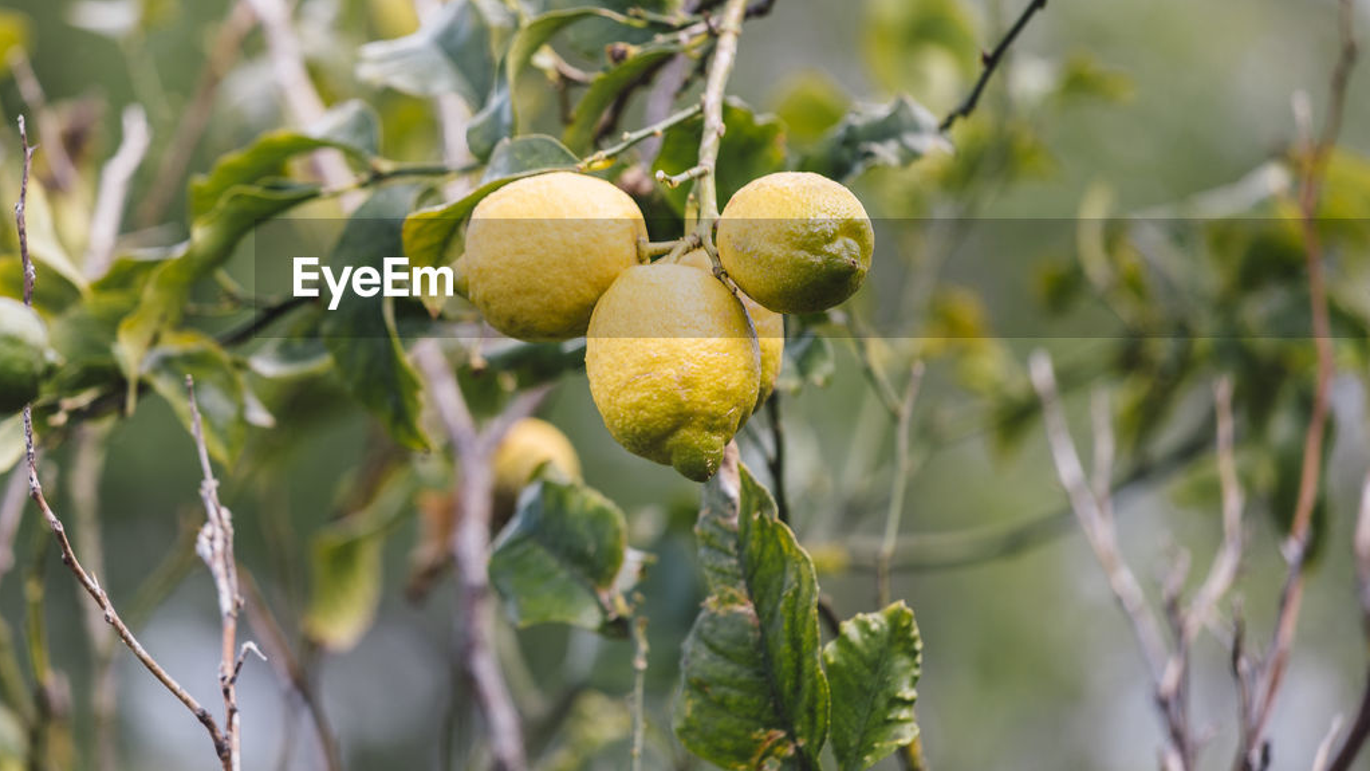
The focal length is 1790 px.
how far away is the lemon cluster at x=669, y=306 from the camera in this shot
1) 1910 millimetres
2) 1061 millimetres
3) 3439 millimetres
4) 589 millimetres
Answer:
4) 589 millimetres
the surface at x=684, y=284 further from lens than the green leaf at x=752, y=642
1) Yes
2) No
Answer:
2) No
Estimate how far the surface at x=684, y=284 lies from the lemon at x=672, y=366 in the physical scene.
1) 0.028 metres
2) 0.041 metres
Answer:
1) 0.028 metres
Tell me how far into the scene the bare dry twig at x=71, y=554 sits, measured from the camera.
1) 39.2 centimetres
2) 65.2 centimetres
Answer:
2) 65.2 centimetres
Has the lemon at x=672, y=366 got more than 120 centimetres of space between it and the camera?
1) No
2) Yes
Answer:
1) No
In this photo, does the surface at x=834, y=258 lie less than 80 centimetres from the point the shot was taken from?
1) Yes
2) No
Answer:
1) Yes
